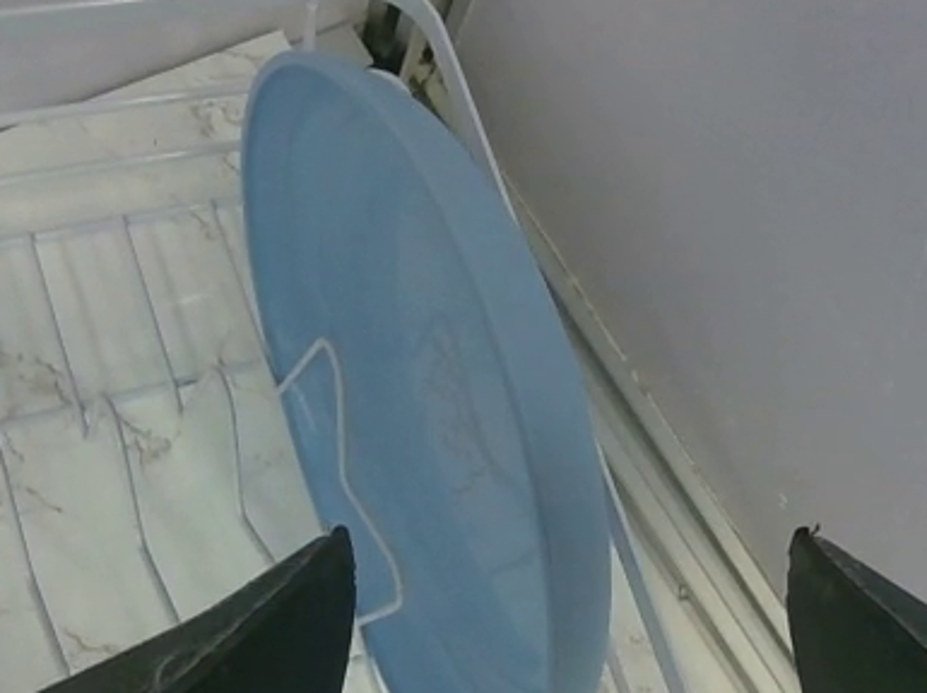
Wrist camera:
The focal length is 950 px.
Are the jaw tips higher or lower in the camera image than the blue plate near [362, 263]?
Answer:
Lower
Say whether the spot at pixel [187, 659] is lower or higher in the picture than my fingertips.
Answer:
Lower
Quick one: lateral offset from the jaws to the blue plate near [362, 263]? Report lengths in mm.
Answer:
Left: 55 mm
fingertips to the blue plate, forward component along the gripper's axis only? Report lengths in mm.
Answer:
113 mm
